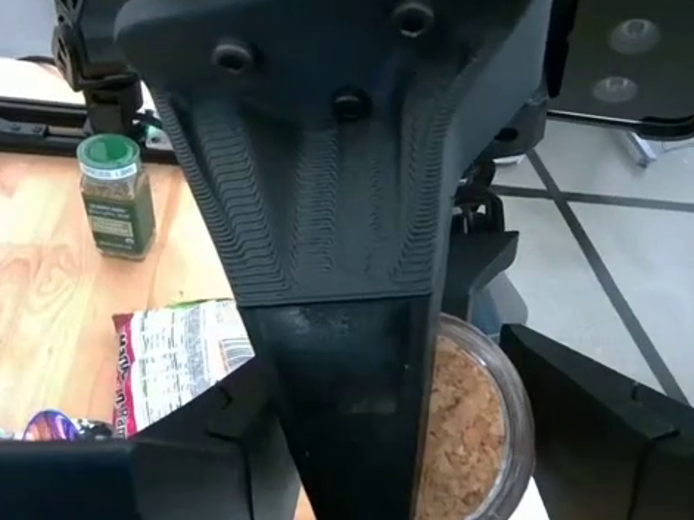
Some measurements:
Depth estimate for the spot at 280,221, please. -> 6.8 centimetres
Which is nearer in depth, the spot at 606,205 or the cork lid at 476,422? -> the cork lid at 476,422
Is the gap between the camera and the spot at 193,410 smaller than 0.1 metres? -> yes
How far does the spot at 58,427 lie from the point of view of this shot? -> 30.2 centimetres
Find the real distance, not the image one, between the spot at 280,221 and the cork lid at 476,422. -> 4.7 centimetres
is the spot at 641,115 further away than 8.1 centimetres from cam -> yes
